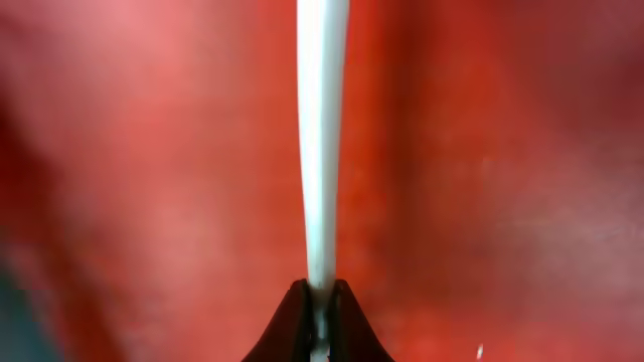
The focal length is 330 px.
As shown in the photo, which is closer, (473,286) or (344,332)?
(344,332)

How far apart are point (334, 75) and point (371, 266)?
0.294 feet

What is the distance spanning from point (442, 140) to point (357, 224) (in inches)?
1.69

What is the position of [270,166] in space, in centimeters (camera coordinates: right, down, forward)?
(-1.9, -0.6, 11.7)

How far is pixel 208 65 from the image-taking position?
0.341 ft

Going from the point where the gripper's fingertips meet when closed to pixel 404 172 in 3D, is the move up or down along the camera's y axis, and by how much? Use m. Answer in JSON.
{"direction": "up", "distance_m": 0.037}

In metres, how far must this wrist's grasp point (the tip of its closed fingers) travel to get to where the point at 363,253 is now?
0.039

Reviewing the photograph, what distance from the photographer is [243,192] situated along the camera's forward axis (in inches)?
4.81

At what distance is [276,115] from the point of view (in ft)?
0.358

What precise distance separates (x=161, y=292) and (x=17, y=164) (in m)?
0.075

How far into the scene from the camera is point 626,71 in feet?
0.316

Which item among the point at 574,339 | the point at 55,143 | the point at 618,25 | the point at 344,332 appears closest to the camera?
the point at 344,332

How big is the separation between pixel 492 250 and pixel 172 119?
0.127 metres

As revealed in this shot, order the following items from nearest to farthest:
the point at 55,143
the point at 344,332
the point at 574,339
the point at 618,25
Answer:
the point at 344,332, the point at 618,25, the point at 55,143, the point at 574,339

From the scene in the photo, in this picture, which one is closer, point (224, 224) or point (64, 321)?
point (224, 224)

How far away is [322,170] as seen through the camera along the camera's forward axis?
72 mm

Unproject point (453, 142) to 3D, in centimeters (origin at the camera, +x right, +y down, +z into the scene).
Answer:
(4.3, -1.3, 10.9)

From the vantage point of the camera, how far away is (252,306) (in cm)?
14.6

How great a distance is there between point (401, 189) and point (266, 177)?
0.049 m

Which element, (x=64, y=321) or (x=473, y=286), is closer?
(x=473, y=286)

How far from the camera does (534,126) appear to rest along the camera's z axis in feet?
0.343

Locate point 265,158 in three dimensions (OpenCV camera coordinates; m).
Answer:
(-0.020, -0.008, 0.116)

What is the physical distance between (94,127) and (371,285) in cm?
12.1

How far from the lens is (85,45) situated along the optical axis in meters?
0.104

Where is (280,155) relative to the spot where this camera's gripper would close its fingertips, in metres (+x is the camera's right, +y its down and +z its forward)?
(-0.014, -0.043, 0.020)

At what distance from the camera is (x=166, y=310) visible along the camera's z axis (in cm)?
15.1

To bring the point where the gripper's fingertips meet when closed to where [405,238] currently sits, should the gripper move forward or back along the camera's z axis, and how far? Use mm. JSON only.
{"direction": "forward", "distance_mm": 30}
